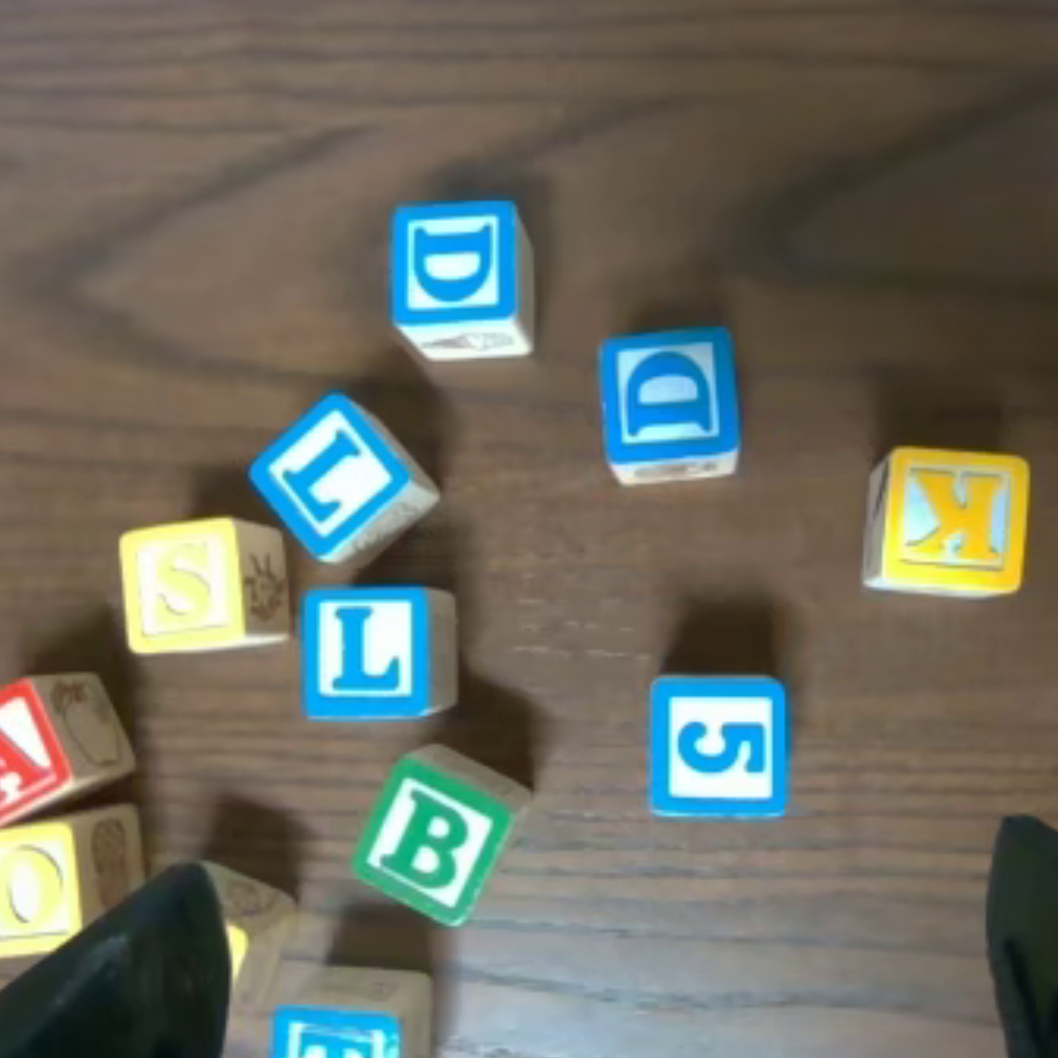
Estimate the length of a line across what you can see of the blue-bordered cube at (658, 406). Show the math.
Actual size ≈ 3.0 cm
Edge pixels: (605, 412), (736, 399)
Apparent size = √((736 - 605)² + (412 - 399)²) = 132 px
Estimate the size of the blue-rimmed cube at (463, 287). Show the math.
Actual size ≈ 3.8 cm
Edge pixels: (463, 202), (463, 359)
Apparent size = 359 - 202 = 157 px
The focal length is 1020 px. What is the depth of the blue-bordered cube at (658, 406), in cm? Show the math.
Distance from the camera = focal length × actual size / apparent size = 1020 × 3.0 / 132 = 23.2 cm
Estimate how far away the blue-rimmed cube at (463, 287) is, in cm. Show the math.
Distance from the camera = focal length × actual size / apparent size = 1020 × 3.8 / 157 = 24.7 cm
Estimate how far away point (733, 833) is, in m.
0.254
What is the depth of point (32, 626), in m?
0.282
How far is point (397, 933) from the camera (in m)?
0.262
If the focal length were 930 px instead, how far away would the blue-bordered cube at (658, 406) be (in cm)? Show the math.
Distance from the camera = focal length × actual size / apparent size = 930 × 3.0 / 132 = 21.1 cm
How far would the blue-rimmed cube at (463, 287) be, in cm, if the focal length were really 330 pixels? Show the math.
Distance from the camera = focal length × actual size / apparent size = 330 × 3.8 / 157 = 8.0 cm
